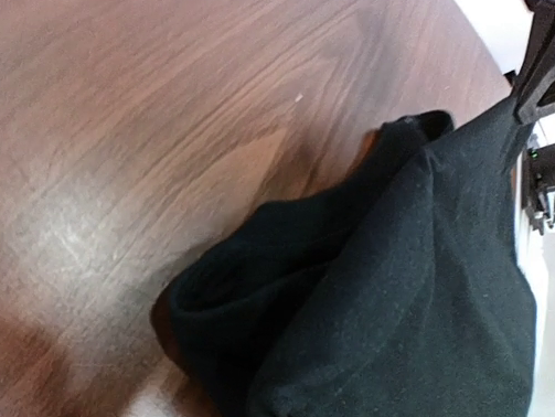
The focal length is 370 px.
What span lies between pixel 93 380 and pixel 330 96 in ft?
0.622

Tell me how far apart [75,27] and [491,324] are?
1.002 feet

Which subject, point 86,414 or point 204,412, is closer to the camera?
point 86,414

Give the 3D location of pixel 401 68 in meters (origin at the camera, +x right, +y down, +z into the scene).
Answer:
(0.100, -0.115, 0.279)

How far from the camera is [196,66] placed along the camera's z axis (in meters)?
0.164

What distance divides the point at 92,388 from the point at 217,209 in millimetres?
86

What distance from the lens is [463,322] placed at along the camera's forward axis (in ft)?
0.701

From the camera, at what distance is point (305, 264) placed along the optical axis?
0.162 m

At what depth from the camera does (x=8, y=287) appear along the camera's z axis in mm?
98

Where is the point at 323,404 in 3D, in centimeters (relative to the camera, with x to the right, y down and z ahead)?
(2.1, 8.6, 14.7)

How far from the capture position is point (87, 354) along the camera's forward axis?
10.8 centimetres

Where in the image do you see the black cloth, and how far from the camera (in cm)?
[424,297], 19.9 cm

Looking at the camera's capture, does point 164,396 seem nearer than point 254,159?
Yes

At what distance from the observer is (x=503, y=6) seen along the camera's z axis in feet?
1.558

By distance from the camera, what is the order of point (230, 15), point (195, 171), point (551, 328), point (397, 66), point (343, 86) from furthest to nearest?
point (551, 328) → point (397, 66) → point (343, 86) → point (230, 15) → point (195, 171)

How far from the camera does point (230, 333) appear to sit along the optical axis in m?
0.131

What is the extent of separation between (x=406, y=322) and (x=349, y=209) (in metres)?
0.069

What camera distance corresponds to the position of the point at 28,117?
0.114 m
